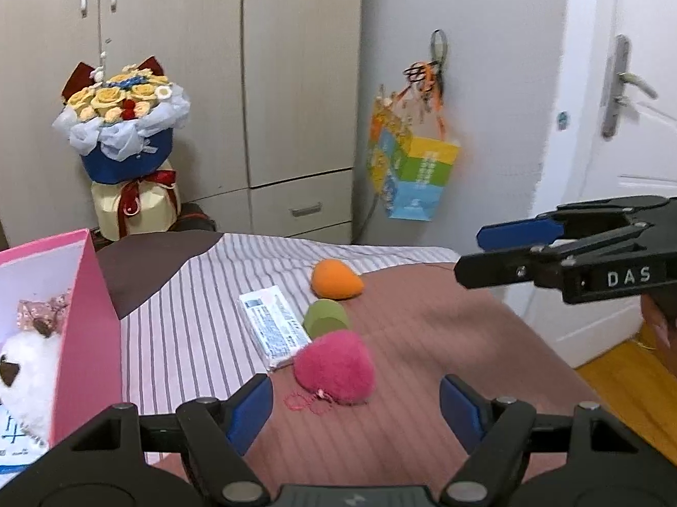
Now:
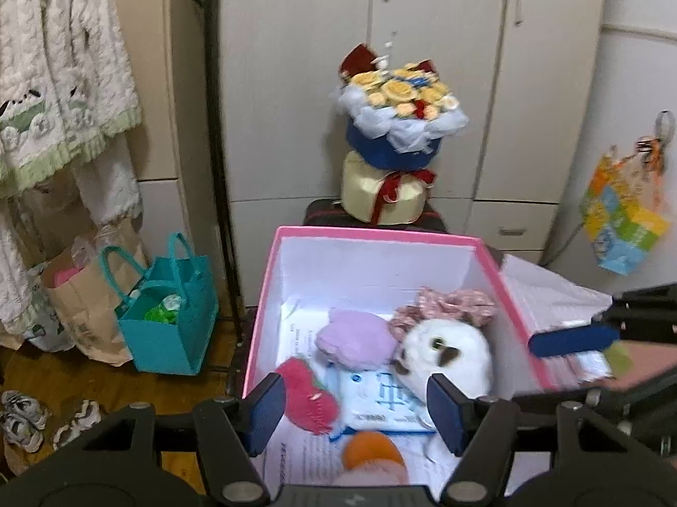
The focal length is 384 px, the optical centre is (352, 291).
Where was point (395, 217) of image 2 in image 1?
[143, 229]
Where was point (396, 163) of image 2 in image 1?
[125, 172]
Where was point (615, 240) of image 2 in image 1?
[398, 184]
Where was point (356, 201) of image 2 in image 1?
[105, 223]
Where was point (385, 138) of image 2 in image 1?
[99, 150]
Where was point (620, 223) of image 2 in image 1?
[399, 163]
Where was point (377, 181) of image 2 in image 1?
[115, 197]
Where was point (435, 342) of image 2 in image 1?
[1, 361]
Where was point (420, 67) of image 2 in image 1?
[141, 66]
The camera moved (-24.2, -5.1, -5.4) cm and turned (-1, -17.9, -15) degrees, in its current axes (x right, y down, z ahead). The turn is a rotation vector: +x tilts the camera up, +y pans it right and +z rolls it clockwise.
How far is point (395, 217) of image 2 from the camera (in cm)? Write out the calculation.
In image 1: (143, 229)
Lens distortion: too large to triangulate
Estimated depth ≈ 84.4 cm
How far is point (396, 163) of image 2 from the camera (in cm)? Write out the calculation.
In image 1: (125, 172)
Lens distortion: too large to triangulate
Estimated depth ≈ 73.0 cm
